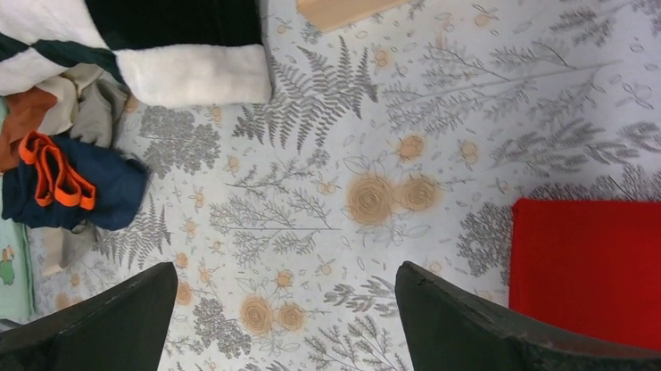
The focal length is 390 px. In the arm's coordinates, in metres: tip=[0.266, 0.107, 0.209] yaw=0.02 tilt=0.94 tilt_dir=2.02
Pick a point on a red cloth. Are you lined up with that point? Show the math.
Red cloth: at (586, 245)
Where the gripper would land if it went straight down: (407, 228)
Error right in the picture ≈ 0.120 m
Error up in the picture ≈ -0.006 m
Picture right, in the arm's axes = (cos(yaw), sin(yaw)) = (cos(0.02), sin(0.02)) = (1.000, 0.020)
Picture up, in the arm's axes = (-sin(yaw), cos(yaw)) = (-0.020, 1.000)
Move = error right × picture right + error up × picture up = 0.120 × (1.000, 0.020) + (-0.006) × (-0.020, 1.000) = (0.120, -0.004) m
New position = tip + move = (0.266, 0.107) + (0.120, -0.004) = (0.386, 0.103) m
Length of the move = √(0.120² + (-0.004)²) = 0.120 m
Lined up (within 0.02 m)? 0.120 ≥ 0.02, so no
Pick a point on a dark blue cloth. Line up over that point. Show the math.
Dark blue cloth: at (118, 176)
Where the gripper would land if it went straight down: (407, 228)
Error right in the picture ≈ -0.335 m
Error up in the picture ≈ 0.056 m
Picture right, in the arm's axes = (cos(yaw), sin(yaw)) = (cos(0.02), sin(0.02)) = (1.000, 0.020)
Picture up, in the arm's axes = (-sin(yaw), cos(yaw)) = (-0.020, 1.000)
Move = error right × picture right + error up × picture up = -0.335 × (1.000, 0.020) + 0.056 × (-0.020, 1.000) = (-0.336, 0.049) m
New position = tip + move = (0.266, 0.107) + (-0.336, 0.049) = (-0.070, 0.156) m
Length of the move = √((-0.336)² + 0.049²) = 0.340 m
Lined up before the move (within 0.02 m)? 0.340 ≥ 0.02, so no
